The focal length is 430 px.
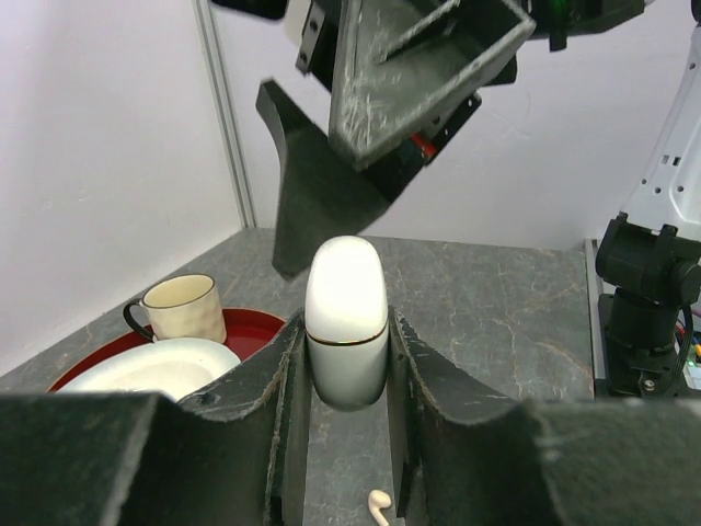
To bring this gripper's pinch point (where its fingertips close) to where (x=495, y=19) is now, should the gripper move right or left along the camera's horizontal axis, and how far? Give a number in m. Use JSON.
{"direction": "right", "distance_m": 0.048}

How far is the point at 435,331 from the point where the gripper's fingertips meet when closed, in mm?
430

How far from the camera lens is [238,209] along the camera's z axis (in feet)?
3.321

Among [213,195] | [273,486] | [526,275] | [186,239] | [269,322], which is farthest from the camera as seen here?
[213,195]

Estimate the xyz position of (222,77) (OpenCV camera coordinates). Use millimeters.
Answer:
(-280, -394, 894)

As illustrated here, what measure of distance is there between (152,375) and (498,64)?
0.481 m

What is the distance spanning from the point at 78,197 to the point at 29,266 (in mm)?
126

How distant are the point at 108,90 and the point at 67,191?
0.182 meters

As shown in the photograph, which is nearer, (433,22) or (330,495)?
(433,22)

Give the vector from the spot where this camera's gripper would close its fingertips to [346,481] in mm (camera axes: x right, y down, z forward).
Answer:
(-7, 171, 225)

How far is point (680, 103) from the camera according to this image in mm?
396

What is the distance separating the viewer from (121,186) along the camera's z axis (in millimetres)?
732

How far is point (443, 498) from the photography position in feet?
0.199

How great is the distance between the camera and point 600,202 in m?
0.720

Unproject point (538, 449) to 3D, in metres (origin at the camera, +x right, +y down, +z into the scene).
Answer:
(0.015, 0.015, 0.034)

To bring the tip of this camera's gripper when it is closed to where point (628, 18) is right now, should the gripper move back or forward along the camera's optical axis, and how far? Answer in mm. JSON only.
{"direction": "forward", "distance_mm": 113}

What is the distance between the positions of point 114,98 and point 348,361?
0.776 m

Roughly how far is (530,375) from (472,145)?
436 millimetres

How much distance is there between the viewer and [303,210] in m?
0.208

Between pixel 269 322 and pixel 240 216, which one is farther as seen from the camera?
pixel 240 216

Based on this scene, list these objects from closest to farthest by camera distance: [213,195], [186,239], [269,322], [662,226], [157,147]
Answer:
[662,226] < [269,322] < [157,147] < [186,239] < [213,195]

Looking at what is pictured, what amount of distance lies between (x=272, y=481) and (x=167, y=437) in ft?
0.111

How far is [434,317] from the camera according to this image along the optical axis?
591mm

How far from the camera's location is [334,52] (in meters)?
0.229

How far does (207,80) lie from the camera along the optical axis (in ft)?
2.900

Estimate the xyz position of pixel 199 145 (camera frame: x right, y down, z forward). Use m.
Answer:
(-0.324, -0.248, 0.884)

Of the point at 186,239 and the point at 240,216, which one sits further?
the point at 240,216
